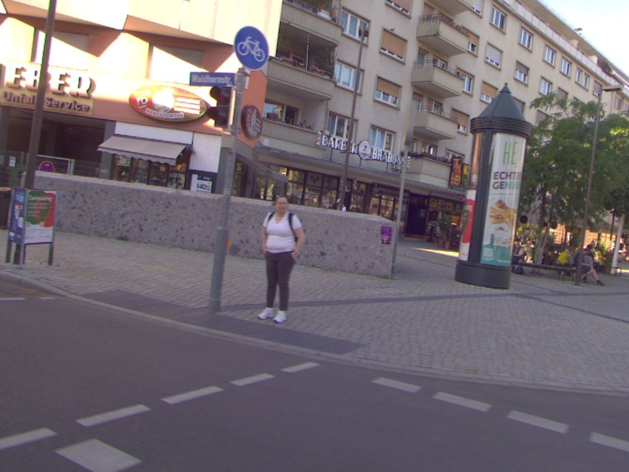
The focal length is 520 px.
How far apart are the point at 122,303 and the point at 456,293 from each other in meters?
8.00

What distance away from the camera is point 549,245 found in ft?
85.8

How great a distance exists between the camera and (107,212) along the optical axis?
13711 mm

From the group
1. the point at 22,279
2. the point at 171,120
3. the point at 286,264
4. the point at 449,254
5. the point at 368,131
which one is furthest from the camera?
the point at 368,131

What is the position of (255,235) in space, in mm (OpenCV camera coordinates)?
(-1448, -13, 13354)

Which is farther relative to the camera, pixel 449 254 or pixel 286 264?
pixel 449 254

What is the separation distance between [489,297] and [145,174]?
14292 millimetres

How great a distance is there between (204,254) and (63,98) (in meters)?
11.6

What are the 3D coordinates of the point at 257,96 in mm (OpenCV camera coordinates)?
(-2440, -5868, 23071)

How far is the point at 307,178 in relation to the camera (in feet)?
90.8

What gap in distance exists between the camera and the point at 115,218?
1371cm

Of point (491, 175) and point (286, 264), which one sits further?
point (491, 175)

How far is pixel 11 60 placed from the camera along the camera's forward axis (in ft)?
70.0

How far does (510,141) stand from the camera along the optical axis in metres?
13.3

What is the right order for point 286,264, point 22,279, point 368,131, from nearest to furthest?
point 286,264 < point 22,279 < point 368,131

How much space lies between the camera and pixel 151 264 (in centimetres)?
1175

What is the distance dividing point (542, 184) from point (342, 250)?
11.0 m

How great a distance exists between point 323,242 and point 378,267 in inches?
59.6

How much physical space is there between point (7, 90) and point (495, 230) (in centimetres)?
1906

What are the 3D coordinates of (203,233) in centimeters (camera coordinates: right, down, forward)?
(-273, -8, 1347)

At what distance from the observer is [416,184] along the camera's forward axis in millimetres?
29982

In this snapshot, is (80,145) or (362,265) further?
(80,145)

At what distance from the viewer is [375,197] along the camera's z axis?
31.2 meters
